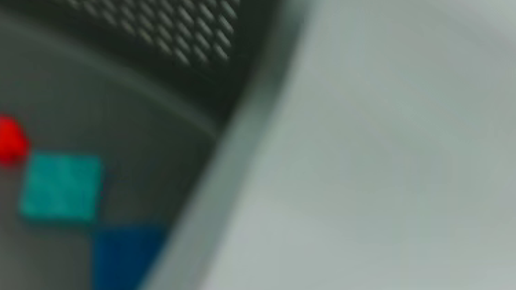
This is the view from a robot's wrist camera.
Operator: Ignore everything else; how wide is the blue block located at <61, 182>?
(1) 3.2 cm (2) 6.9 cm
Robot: 1
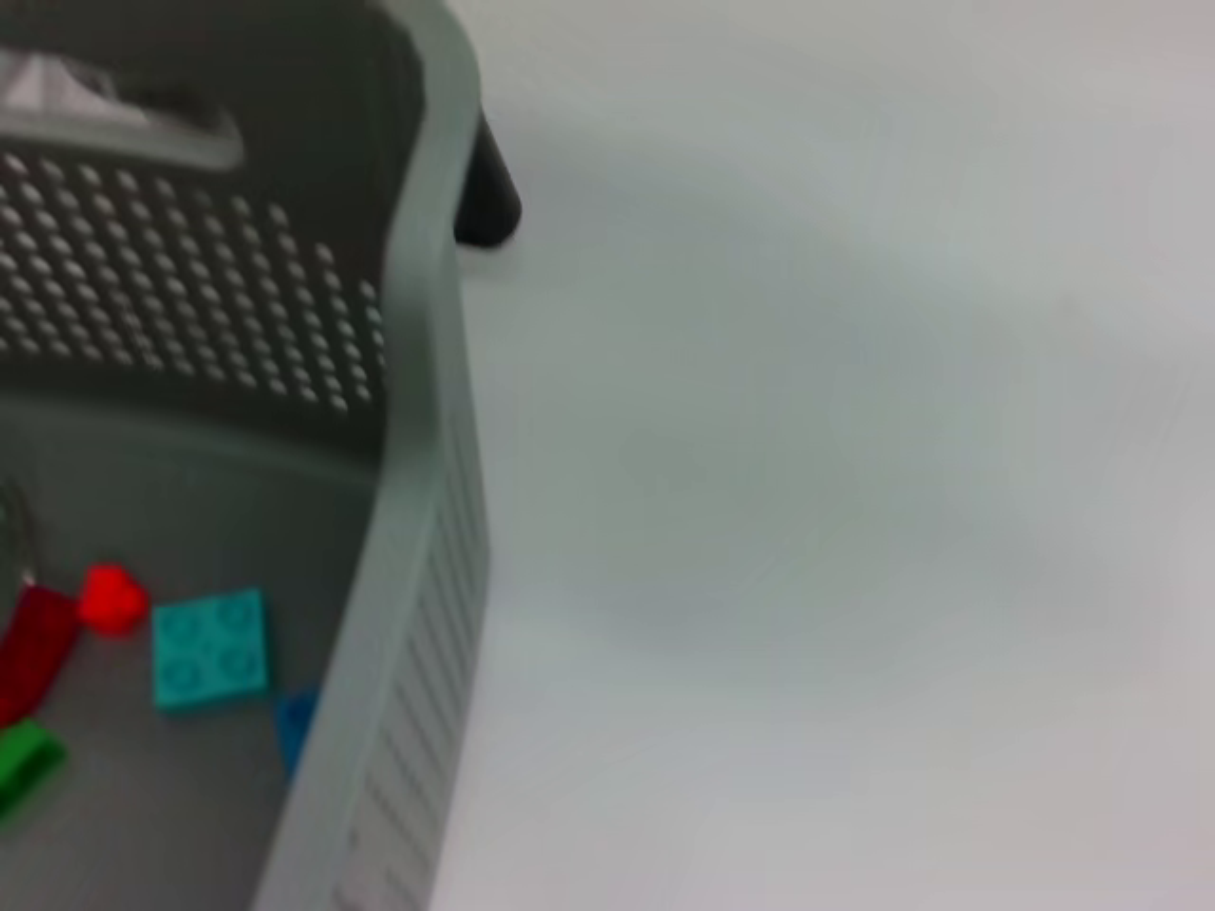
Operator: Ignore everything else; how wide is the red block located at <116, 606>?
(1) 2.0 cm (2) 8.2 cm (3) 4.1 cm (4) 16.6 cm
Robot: 1
